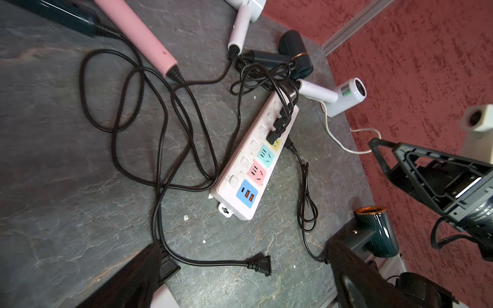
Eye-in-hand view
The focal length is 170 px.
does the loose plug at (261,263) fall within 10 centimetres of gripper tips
no
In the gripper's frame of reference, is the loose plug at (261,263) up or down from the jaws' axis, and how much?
19.5 centimetres down
